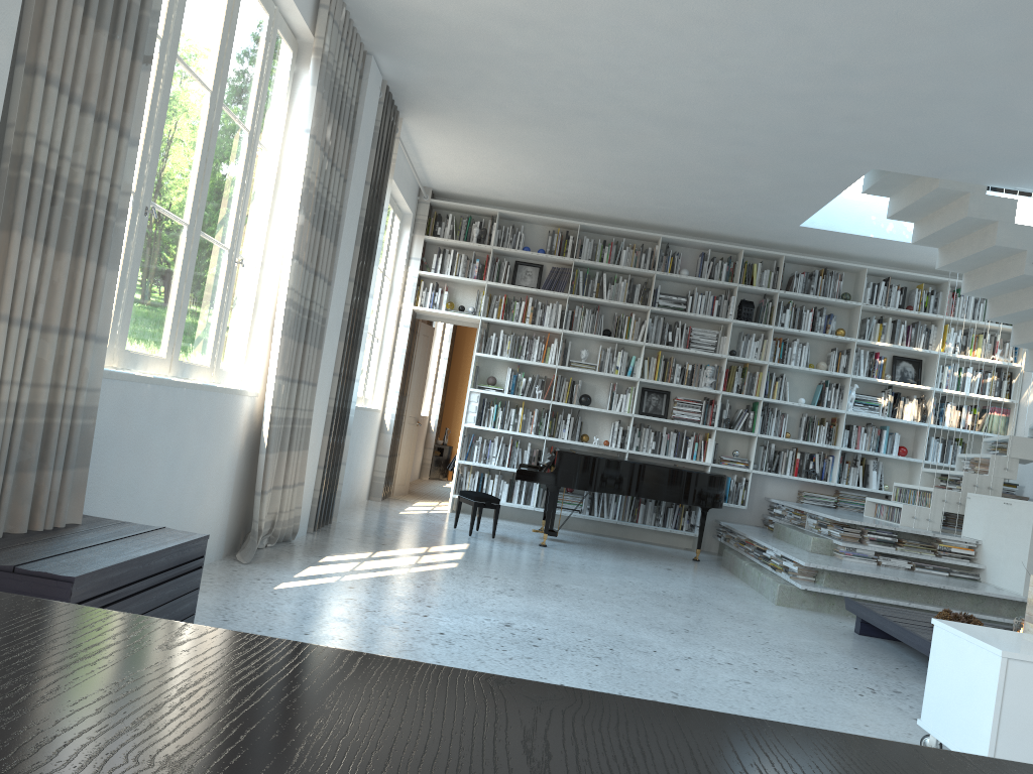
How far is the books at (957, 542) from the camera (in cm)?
706.6
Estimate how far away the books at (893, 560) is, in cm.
697.7
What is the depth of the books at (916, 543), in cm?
708.6
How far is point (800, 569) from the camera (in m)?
6.59
